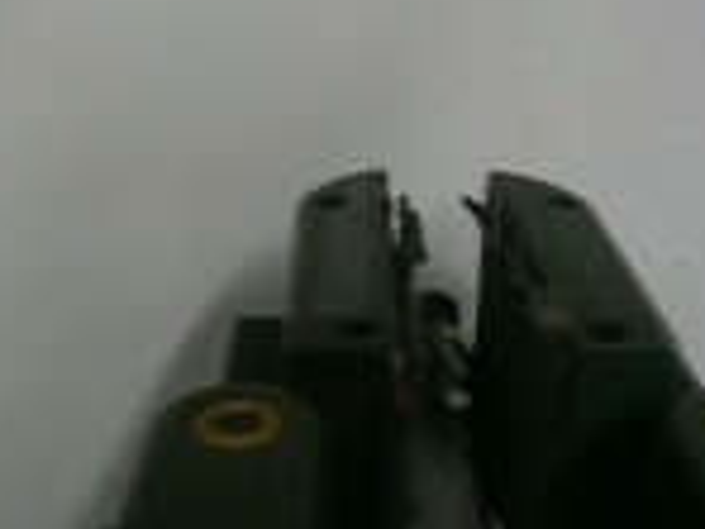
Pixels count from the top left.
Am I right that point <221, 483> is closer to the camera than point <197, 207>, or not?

Yep

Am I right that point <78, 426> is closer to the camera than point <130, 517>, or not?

Nope

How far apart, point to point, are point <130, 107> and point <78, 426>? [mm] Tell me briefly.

About 39 mm.

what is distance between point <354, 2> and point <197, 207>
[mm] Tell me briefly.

Best guess: 36 mm.

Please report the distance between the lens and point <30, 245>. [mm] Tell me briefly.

Around 114 mm.

